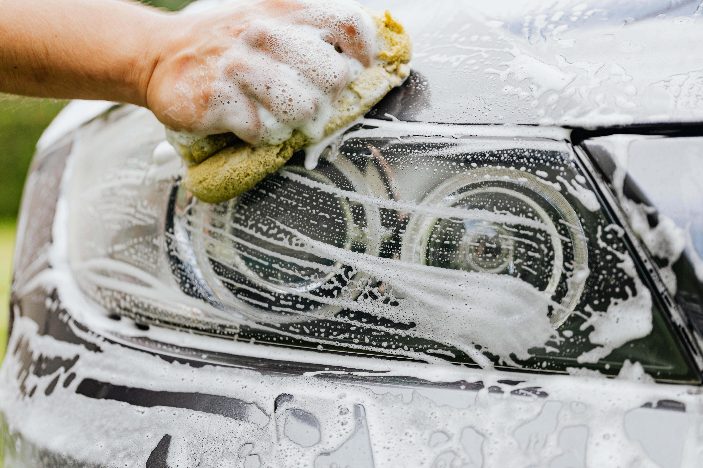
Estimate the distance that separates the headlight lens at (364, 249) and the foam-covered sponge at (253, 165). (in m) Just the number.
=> 0.095
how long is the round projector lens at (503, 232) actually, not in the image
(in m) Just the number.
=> 0.109
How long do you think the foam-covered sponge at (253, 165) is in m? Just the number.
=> 0.180
